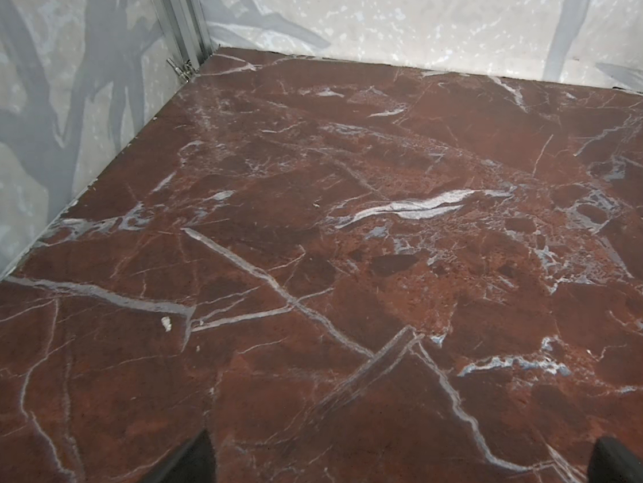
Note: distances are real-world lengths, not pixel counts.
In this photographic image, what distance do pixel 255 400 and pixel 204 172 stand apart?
0.543ft

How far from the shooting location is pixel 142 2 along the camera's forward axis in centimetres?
40.8

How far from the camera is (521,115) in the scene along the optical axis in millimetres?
310

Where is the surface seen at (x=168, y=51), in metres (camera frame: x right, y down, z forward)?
(-0.153, -0.187, 0.447)

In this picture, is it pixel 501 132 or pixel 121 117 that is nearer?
pixel 501 132

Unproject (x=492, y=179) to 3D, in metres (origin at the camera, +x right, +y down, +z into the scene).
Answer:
(0.126, -0.043, 0.262)

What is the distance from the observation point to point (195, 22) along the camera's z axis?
1.450ft

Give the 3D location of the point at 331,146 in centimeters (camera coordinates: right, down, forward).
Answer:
(1.1, -6.9, 30.2)

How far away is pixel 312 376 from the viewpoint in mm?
187

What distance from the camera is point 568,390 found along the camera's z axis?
0.538 ft

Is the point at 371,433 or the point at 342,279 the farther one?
the point at 342,279

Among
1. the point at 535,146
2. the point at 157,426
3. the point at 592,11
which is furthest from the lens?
the point at 592,11

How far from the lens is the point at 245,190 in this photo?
0.913 ft

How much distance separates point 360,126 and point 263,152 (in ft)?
0.260

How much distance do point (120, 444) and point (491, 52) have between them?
42.2cm

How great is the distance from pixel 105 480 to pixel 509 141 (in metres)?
0.308

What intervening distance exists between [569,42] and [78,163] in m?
0.466

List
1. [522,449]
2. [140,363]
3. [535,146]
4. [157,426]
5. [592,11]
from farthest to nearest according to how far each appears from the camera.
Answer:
[592,11] → [535,146] → [140,363] → [157,426] → [522,449]

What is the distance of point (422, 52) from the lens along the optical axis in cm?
40.4

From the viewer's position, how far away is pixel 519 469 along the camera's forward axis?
0.486 feet

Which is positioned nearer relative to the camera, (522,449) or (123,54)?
(522,449)

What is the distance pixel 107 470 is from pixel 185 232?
0.400 feet

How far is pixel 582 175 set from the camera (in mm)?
255
